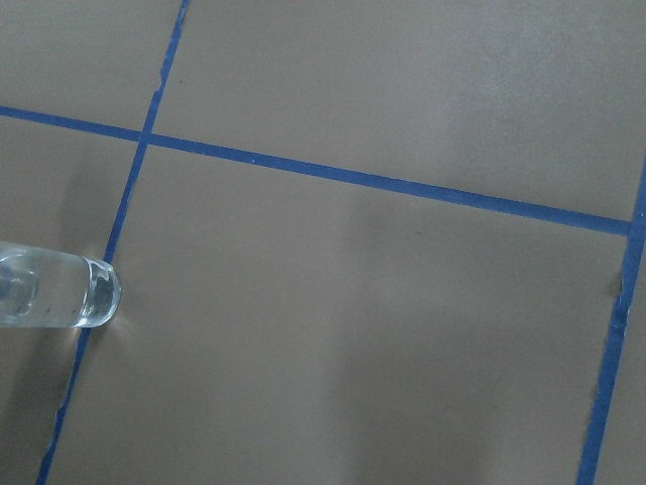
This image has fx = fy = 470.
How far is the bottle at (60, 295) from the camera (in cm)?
36.7
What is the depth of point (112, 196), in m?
0.43
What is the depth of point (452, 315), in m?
0.33
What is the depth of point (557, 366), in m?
0.31
